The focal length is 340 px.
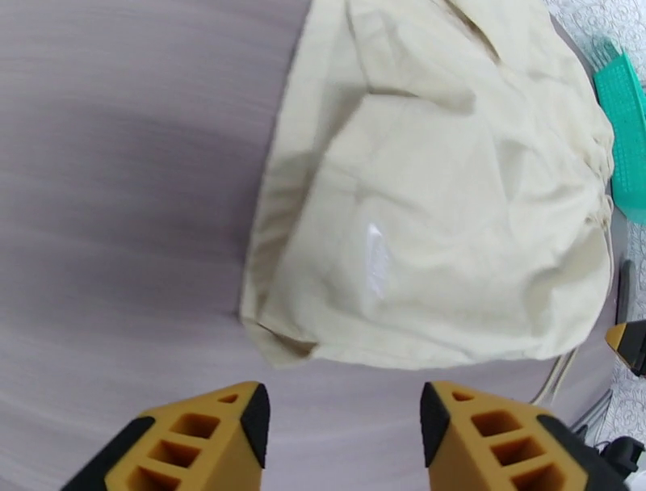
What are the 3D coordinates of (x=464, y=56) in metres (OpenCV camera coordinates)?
(0.104, -0.146, 0.226)

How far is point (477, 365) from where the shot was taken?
237mm

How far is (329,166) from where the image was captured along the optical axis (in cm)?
17.9

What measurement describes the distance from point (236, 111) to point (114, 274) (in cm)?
9.7

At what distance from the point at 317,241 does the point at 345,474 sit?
14.8 centimetres

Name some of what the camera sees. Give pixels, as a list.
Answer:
- basket [626,137]

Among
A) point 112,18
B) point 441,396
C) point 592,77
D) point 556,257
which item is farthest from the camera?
point 592,77

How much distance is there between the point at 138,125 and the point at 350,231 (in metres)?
0.122

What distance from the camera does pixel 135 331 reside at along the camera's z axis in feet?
0.419

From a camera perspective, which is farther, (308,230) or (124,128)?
(308,230)

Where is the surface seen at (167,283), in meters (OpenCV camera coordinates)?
(-0.074, 0.019, 0.137)

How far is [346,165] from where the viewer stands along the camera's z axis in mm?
182

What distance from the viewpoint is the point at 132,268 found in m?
0.129

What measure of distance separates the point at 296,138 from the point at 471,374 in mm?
212

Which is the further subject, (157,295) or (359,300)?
(359,300)

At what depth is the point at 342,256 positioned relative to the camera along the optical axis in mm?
181

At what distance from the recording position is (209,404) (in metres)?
0.072

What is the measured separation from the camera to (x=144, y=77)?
0.132 m
